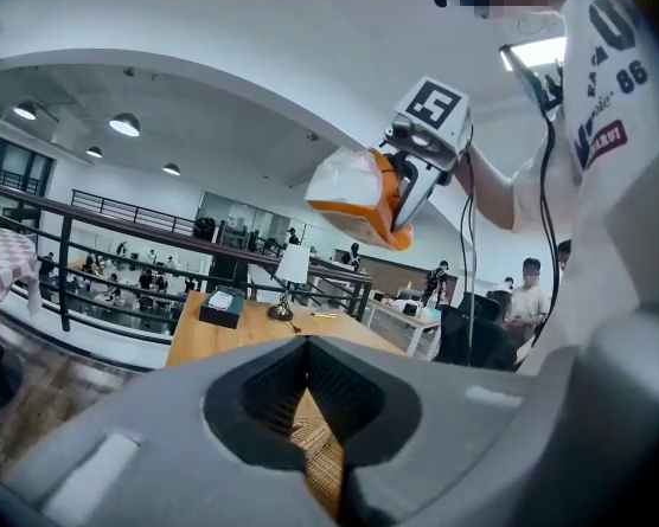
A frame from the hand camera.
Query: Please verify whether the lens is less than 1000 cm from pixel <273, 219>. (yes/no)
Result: yes
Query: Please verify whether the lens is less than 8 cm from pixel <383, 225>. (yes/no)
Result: no
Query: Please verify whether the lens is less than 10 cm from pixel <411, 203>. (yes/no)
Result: no
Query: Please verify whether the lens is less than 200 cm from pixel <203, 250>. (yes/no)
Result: yes
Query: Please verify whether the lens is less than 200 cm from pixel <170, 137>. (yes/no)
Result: no
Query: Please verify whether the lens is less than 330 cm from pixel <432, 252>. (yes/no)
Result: no
